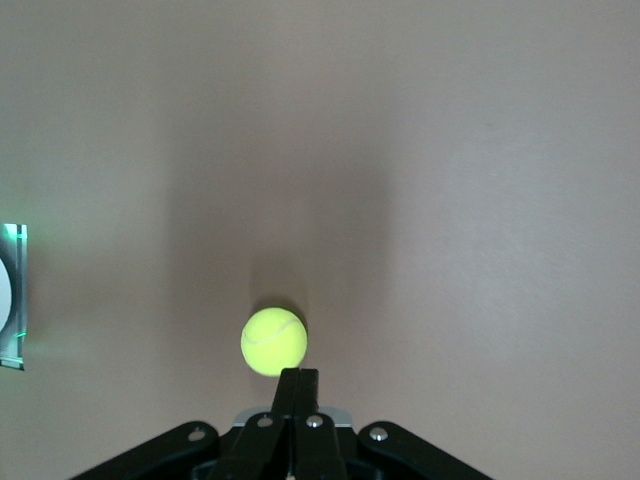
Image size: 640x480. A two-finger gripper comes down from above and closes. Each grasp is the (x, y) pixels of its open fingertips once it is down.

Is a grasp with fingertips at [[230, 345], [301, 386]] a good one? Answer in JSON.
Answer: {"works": false, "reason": "slips"}

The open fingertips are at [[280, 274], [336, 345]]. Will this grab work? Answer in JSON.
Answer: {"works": false, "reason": "misses"}

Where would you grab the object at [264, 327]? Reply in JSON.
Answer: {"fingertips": [[249, 304], [307, 370]]}

